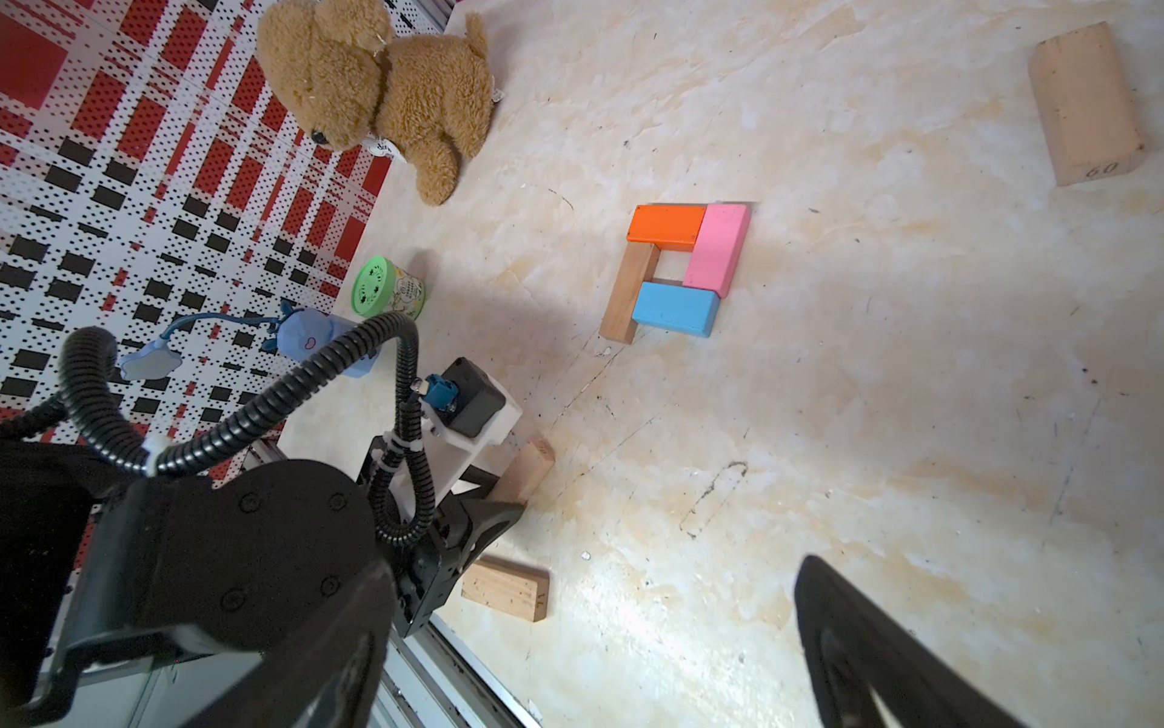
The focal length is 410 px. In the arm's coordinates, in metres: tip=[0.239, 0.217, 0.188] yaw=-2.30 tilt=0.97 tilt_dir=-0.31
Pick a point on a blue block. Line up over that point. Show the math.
Blue block: pixel (681, 309)
Spot straight below the gripper: (747, 559)
Offset right in the picture ≈ -0.021 m
Offset up in the picture ≈ 0.151 m
Picture right, in the arm's axes = (cos(yaw), sin(yaw)) = (cos(-2.30), sin(-2.30)) = (-0.666, -0.746)
Picture up, in the arm's axes = (-sin(yaw), cos(yaw)) = (0.746, -0.666)
Move = offset right · picture right + offset up · picture up = -0.021 · (-0.666, -0.746) + 0.151 · (0.746, -0.666) = (0.127, -0.085) m
New position = tip + move = (0.239, 0.217) + (0.127, -0.085) = (0.366, 0.132) m
Distance to move = √(0.127² + (-0.085)²) = 0.153 m
Lined up to begin with (within 0.02 m)? 0.153 ≥ 0.02, so no
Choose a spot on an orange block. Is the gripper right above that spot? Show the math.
Orange block: pixel (664, 225)
Spot straight below the gripper: (747, 559)
Offset right in the picture ≈ -0.026 m
Offset up in the picture ≈ 0.218 m
Picture right, in the arm's axes = (cos(yaw), sin(yaw)) = (cos(-2.30), sin(-2.30)) = (-0.666, -0.746)
Picture up, in the arm's axes = (-sin(yaw), cos(yaw)) = (0.746, -0.666)
Move = offset right · picture right + offset up · picture up = -0.026 · (-0.666, -0.746) + 0.218 · (0.746, -0.666) = (0.180, -0.126) m
New position = tip + move = (0.239, 0.217) + (0.180, -0.126) = (0.419, 0.091) m
Distance to move = √(0.180² + (-0.126)²) = 0.220 m
Lined up (within 0.02 m)? 0.220 ≥ 0.02, so no
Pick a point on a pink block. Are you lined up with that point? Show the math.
Pink block: pixel (725, 218)
Spot straight below the gripper: (747, 559)
Offset right in the picture ≈ 0.018 m (as if seen from straight overhead; perspective puts the point's pixel left of the landing spot)
Offset up in the picture ≈ 0.205 m
Picture right, in the arm's axes = (cos(yaw), sin(yaw)) = (cos(-2.30), sin(-2.30)) = (-0.666, -0.746)
Picture up, in the arm's axes = (-sin(yaw), cos(yaw)) = (0.746, -0.666)
Move = offset right · picture right + offset up · picture up = 0.018 · (-0.666, -0.746) + 0.205 · (0.746, -0.666) = (0.141, -0.150) m
New position = tip + move = (0.239, 0.217) + (0.141, -0.150) = (0.380, 0.067) m
Distance to move = √(0.141² + (-0.150)²) = 0.206 m
Lined up (within 0.02 m)? 0.206 ≥ 0.02, so no
